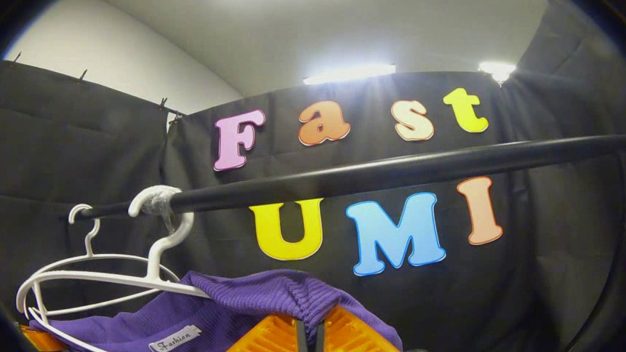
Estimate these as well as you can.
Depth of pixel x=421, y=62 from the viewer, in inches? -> It's roughly 89.6 in from the lens.
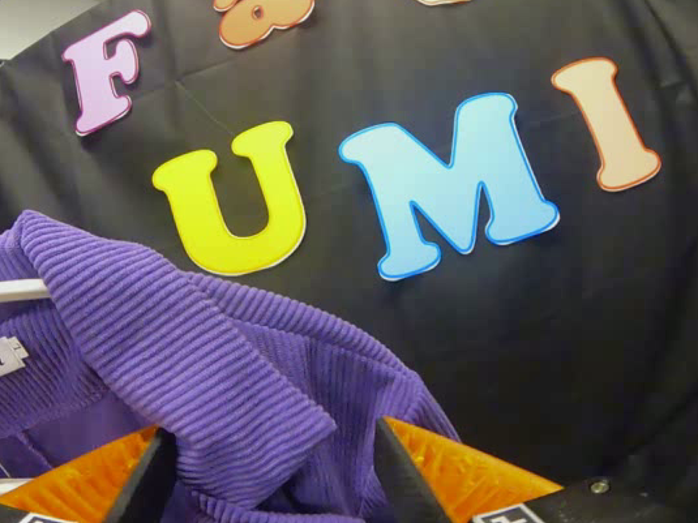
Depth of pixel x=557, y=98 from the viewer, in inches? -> It's roughly 27.4 in from the lens.
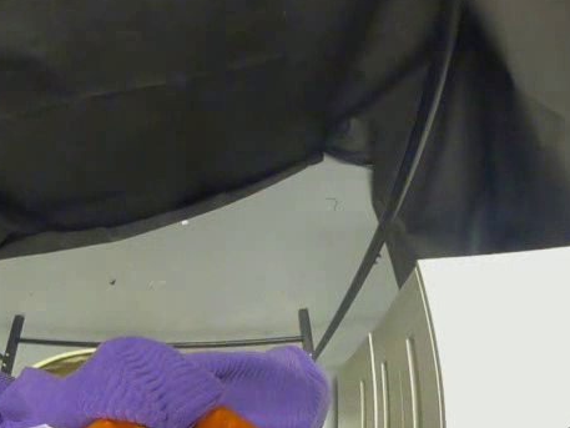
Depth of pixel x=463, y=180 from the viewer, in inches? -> It's roughly 40.2 in from the lens.
